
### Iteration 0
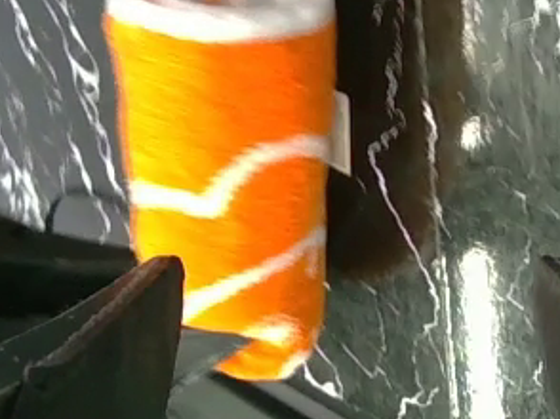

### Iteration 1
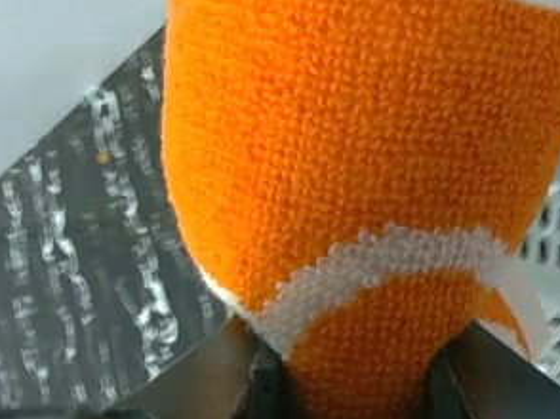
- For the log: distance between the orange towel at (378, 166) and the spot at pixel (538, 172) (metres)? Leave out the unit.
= 0.024
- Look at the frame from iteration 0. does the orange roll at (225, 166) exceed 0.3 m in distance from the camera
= no
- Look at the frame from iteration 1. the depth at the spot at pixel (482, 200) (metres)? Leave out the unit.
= 0.093
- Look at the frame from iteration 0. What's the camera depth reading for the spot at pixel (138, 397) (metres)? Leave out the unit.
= 0.123
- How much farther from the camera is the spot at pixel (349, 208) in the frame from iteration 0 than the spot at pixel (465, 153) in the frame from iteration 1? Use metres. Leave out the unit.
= 0.172
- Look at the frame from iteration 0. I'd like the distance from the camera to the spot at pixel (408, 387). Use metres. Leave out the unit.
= 0.287
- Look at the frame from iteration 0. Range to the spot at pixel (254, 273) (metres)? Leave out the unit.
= 0.221
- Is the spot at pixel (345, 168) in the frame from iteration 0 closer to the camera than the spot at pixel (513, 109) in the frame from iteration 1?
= no
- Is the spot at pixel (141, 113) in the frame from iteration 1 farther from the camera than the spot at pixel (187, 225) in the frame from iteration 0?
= yes
